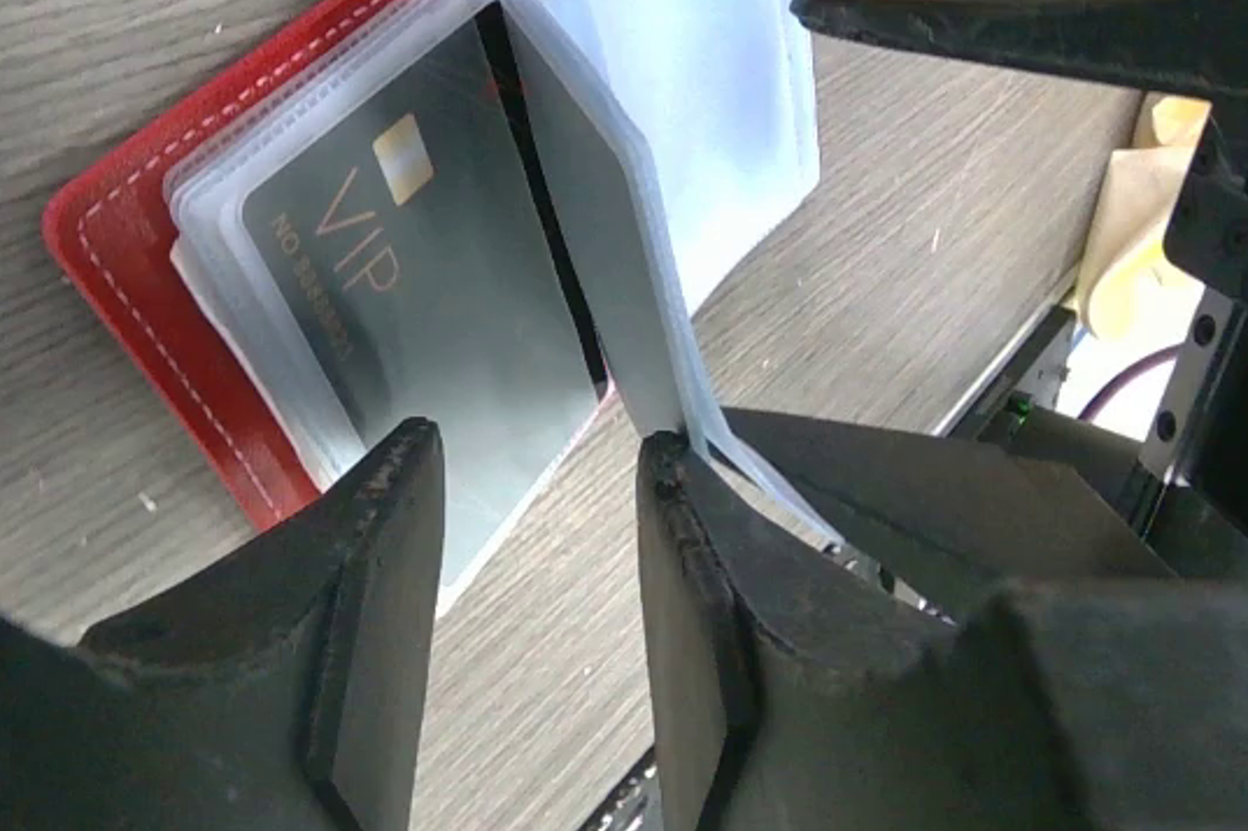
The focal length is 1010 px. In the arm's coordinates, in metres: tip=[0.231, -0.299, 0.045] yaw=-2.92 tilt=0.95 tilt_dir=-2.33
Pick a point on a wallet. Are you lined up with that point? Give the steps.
Wallet: at (424, 226)
Where the gripper would land if lowered straight down: (450, 404)
Offset right in the picture ≈ -0.005 m
Offset up in the picture ≈ 0.030 m
Picture right, in the arm's axes = (cos(yaw), sin(yaw)) = (cos(-2.92), sin(-2.92)) = (-0.976, -0.220)
Picture up, in the arm's axes = (-sin(yaw), cos(yaw)) = (0.220, -0.976)
Move = offset right × picture right + offset up × picture up = -0.005 × (-0.976, -0.220) + 0.030 × (0.220, -0.976) = (0.011, -0.028) m
New position = tip + move = (0.231, -0.299) + (0.011, -0.028) = (0.242, -0.327) m
Length of the move = √(0.011² + (-0.028)²) = 0.030 m
Lined up (within 0.02 m)? 0.030 ≥ 0.02, so no
